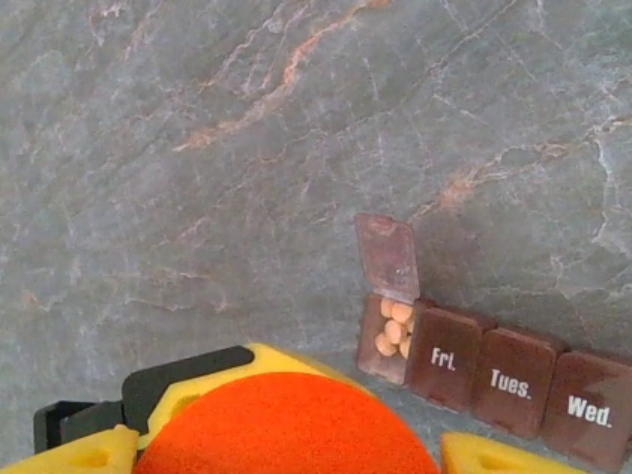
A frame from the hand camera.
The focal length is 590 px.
The surface at (607, 249) and the surface at (230, 449) sit about 196 millimetres from each other.
From the surface at (503, 267) to the surface at (469, 419) it is 71 millimetres.
The distance separating the surface at (194, 177) and the surface at (464, 336) is roughly 197 millimetres.
